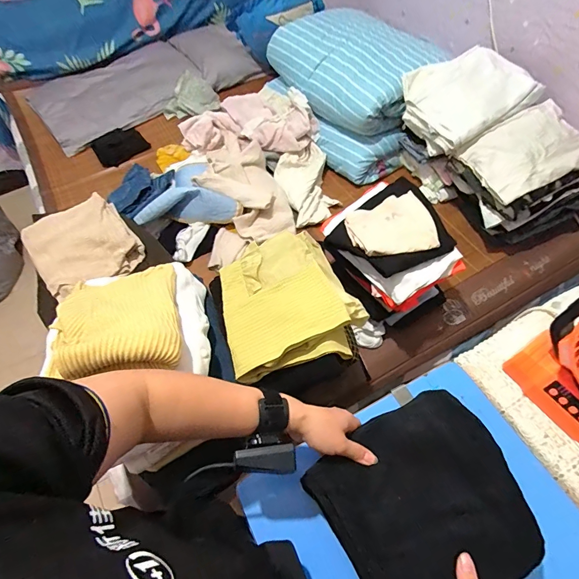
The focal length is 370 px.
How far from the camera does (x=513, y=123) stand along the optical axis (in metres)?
1.056

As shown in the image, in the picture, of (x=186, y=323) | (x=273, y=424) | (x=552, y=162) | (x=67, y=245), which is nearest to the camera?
(x=273, y=424)

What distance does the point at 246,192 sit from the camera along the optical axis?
1216 millimetres

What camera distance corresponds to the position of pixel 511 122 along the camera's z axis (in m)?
1.061

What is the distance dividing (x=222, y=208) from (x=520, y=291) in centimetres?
92.6

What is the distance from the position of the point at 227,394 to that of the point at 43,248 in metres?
0.716

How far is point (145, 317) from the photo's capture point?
53.1 cm

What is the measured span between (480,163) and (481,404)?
72.6 cm

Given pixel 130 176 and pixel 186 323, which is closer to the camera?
pixel 186 323

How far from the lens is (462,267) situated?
86.8 cm

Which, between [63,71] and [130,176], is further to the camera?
[63,71]

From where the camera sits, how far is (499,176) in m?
0.991

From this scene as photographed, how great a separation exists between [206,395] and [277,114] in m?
1.274

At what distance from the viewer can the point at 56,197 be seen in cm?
143.9

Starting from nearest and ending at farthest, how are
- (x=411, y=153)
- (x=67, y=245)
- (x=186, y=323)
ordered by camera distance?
(x=186, y=323) < (x=67, y=245) < (x=411, y=153)

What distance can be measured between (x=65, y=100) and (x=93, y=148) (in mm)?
282

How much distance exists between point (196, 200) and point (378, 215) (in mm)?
585

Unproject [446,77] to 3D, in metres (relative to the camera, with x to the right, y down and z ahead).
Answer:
(0.468, -0.629, 1.122)

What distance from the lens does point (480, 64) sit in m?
1.089

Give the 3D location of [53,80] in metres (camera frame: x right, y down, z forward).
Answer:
(-1.077, -0.949, 1.714)

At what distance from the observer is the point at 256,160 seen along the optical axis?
1300 mm

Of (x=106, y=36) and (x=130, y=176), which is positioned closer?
(x=130, y=176)

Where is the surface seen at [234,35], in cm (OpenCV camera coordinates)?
(-25.1, -115.6, 172.6)
